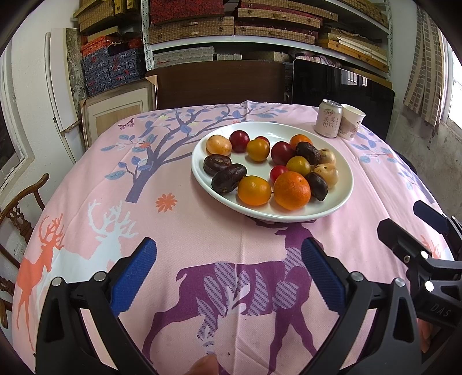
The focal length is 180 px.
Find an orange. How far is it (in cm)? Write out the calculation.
Position in the image: (292, 191)
Endpoints: (282, 173), (299, 207)
Apparent span = sqrt((299 - 282)^2 + (207 - 173)^2) = 38 px
Actual span: about 4.4 cm
Distance from the camera = focal length * actual span / apparent span = 180 * 4.4 / 38 = 20.8 cm
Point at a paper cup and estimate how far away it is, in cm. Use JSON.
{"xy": [352, 116], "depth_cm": 33.6}
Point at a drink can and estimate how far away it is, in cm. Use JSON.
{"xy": [329, 113], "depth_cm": 34.9}
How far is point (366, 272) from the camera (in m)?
0.147
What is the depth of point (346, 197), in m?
0.188
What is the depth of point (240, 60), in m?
0.878
